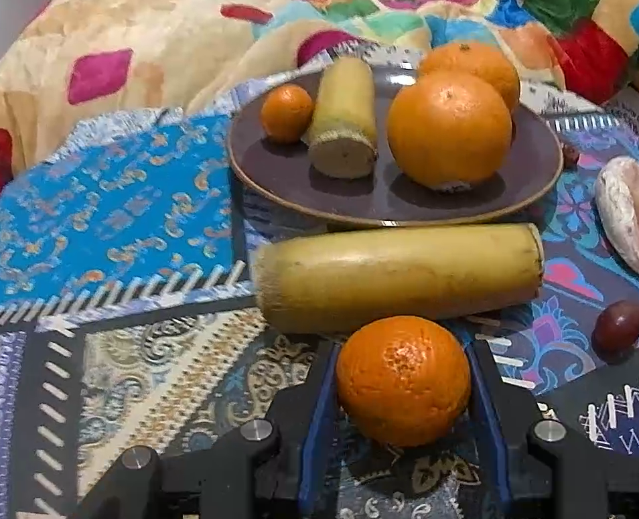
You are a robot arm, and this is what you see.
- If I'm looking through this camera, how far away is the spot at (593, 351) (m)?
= 0.138
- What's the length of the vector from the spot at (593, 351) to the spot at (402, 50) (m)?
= 0.403
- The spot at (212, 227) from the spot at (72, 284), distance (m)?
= 0.081
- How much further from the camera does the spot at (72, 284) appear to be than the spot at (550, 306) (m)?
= 0.025
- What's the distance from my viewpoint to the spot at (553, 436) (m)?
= 0.066
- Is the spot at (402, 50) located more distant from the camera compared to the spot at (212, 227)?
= Yes
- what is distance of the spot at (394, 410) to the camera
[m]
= 0.094
